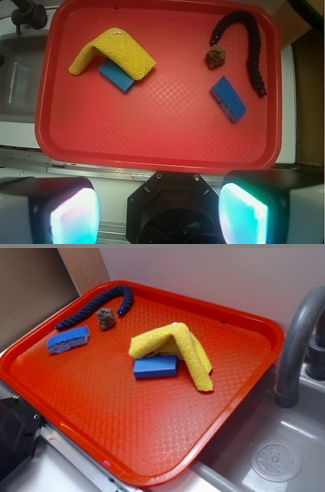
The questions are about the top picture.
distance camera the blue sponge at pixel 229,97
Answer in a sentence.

The blue sponge at pixel 229,97 lies at roughly 26.6 cm from the camera.

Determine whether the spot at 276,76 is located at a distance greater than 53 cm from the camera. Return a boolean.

False

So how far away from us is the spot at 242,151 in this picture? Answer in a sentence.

The spot at 242,151 sits 28.2 cm from the camera.

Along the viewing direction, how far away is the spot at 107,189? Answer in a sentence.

The range from the camera to the spot at 107,189 is 28.3 cm.

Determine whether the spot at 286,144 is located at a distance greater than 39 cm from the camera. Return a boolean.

False

